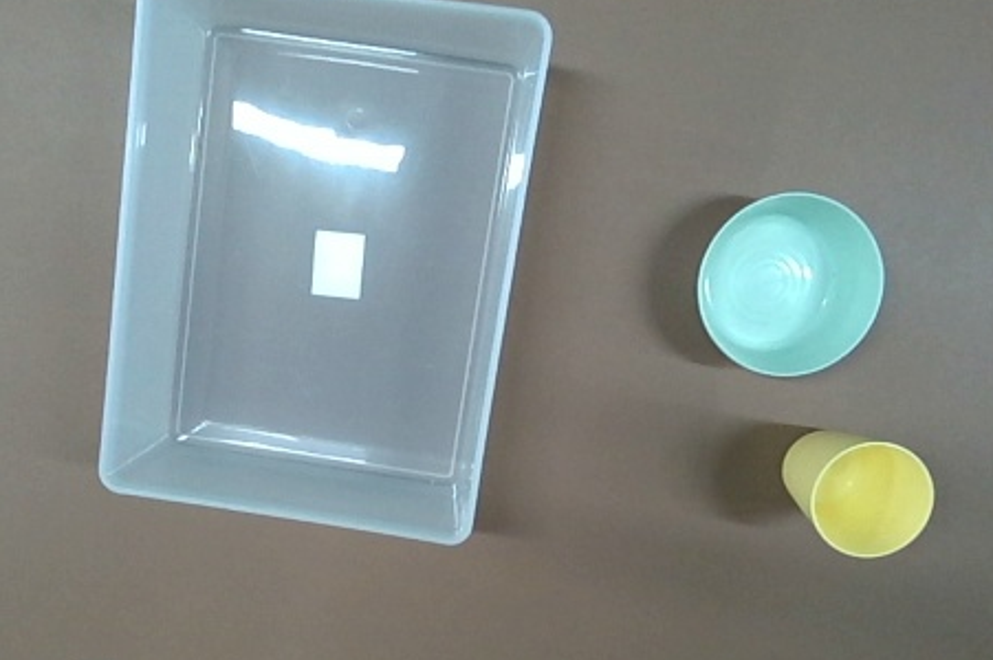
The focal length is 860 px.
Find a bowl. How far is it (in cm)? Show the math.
Location: (793, 269)
Edge pixels: (724, 352), (858, 218)
Apparent size = sqrt((858 - 724)^2 + (352 - 218)^2) = 190 px
Actual size: about 12.2 cm
Depth = focal length * actual size / apparent size = 860 * 12.2 / 190 = 55.2 cm
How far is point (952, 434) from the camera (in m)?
0.614
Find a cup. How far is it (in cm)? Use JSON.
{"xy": [866, 493], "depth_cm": 58.6}
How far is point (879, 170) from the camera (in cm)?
58.4
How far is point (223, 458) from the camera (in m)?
0.619
